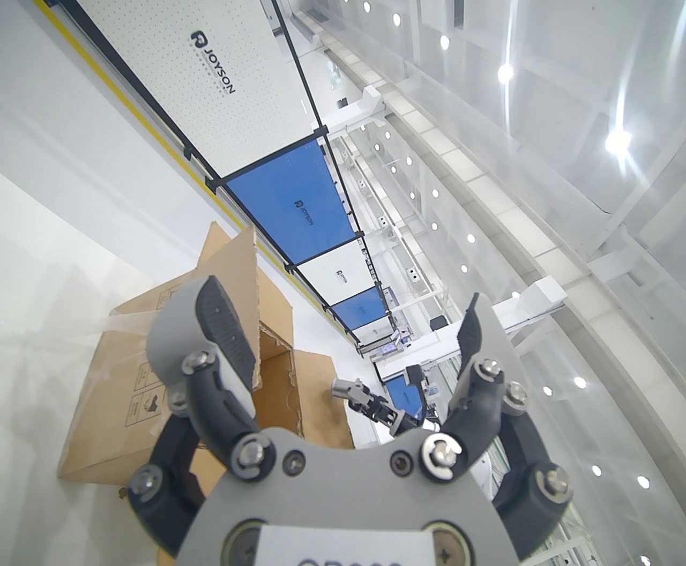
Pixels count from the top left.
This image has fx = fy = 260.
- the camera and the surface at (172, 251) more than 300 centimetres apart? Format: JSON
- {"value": false}
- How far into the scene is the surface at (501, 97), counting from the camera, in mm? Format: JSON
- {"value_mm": 7213}
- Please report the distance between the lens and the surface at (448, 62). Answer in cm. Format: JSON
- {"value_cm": 808.2}
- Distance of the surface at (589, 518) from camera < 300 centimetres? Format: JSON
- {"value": false}
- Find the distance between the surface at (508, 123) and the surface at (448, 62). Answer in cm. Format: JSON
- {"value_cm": 296.6}
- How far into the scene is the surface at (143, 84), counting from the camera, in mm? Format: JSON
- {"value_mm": 1612}
